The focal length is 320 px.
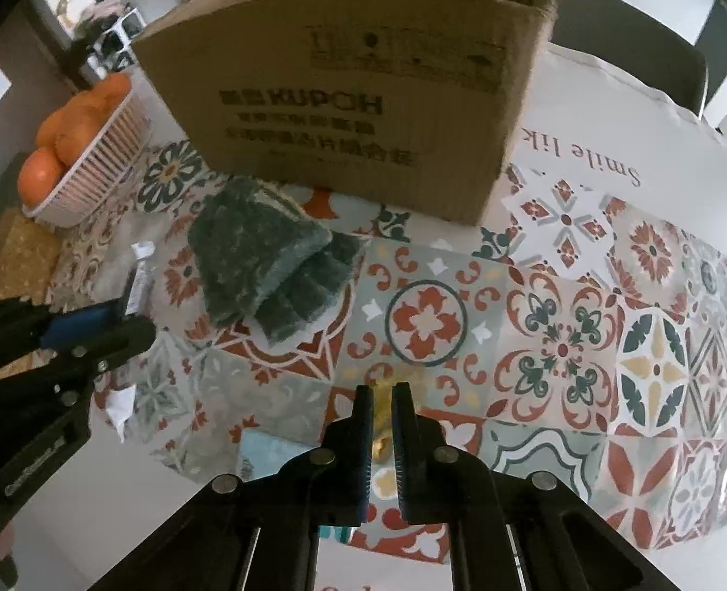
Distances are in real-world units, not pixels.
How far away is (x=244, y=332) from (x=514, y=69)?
211mm

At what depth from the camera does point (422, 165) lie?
16.2 cm

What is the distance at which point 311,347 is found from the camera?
0.196 m

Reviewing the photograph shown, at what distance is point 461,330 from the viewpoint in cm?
18.7

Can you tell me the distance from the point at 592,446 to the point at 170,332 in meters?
0.313

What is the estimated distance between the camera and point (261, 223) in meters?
0.189

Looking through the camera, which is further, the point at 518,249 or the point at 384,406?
the point at 518,249

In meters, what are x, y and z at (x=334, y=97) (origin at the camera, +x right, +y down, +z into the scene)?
(-0.015, -0.098, 0.134)

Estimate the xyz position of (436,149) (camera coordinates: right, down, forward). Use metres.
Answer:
(0.036, -0.074, 0.146)

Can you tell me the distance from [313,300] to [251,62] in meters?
0.141

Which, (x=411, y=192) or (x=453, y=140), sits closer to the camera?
(x=453, y=140)

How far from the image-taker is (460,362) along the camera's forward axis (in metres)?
0.180

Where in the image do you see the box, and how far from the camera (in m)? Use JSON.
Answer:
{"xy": [356, 89], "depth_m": 0.126}

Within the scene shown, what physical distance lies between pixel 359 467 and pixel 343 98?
0.503ft

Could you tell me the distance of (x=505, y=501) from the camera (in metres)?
0.058

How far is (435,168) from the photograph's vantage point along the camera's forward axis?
0.161 meters

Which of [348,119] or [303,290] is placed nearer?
[348,119]

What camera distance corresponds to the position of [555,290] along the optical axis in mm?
186
